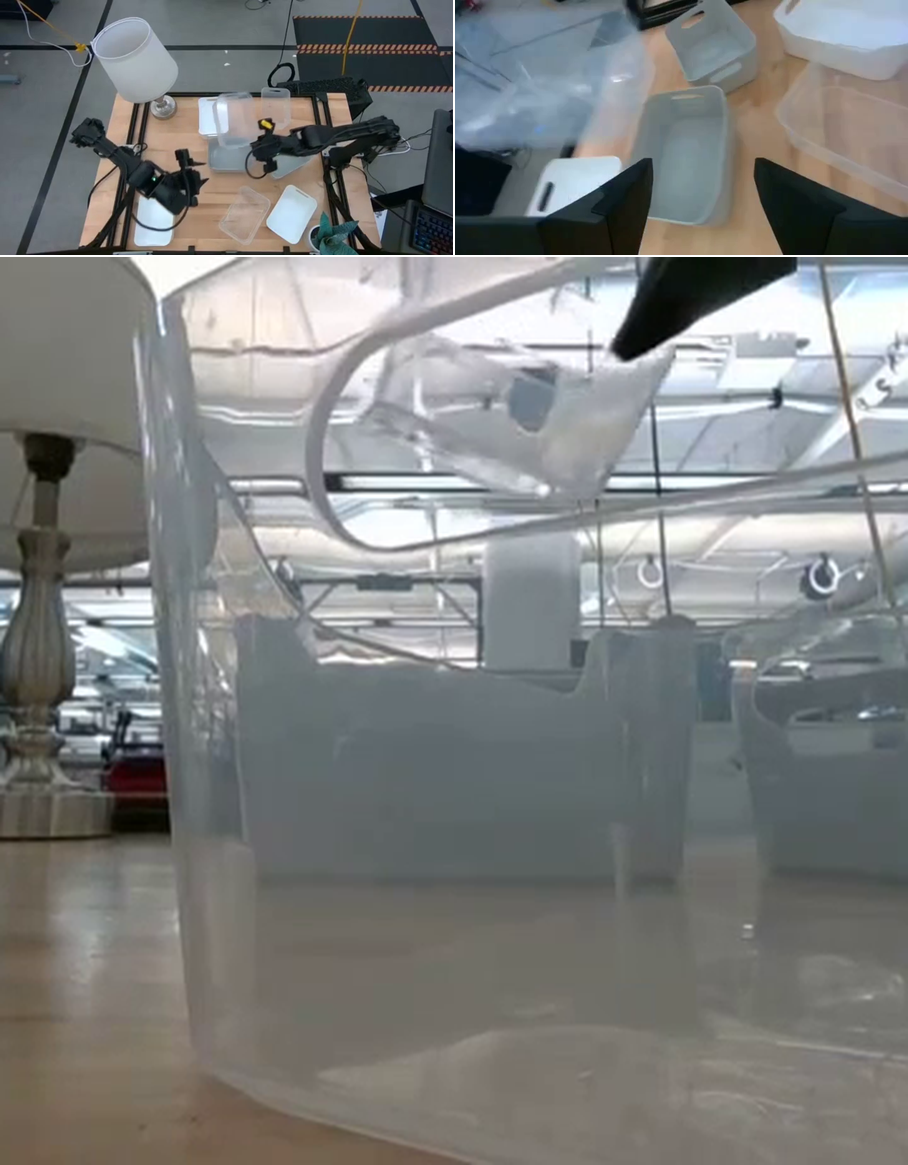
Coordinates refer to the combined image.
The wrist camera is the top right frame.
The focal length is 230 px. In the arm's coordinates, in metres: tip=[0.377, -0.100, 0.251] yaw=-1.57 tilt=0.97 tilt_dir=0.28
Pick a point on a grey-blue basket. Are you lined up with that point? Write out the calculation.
Grey-blue basket: at (685, 156)
Going straight down, the gripper lands at: (763, 237)
Offset right in the image ≈ -0.110 m
Offset up in the image ≈ 0.139 m
Image right, in the arm's axes = (cos(yaw), sin(yaw)) = (cos(-1.57), sin(-1.57)) = (0.001, -1.000)
Image up, in the arm's axes = (-sin(yaw), cos(yaw)) = (1.000, 0.001)
Move = offset right × image right + offset up × image up = -0.110 × (0.001, -1.000) + 0.139 × (1.000, 0.001) = (0.139, 0.110) m
Target = tip + move = (0.377, -0.100) + (0.139, 0.110) = (0.516, 0.010) m
Distance to move = √(0.139² + 0.110²) = 0.177 m
Lined up (within 0.02 m)? 0.177 ≥ 0.02, so no
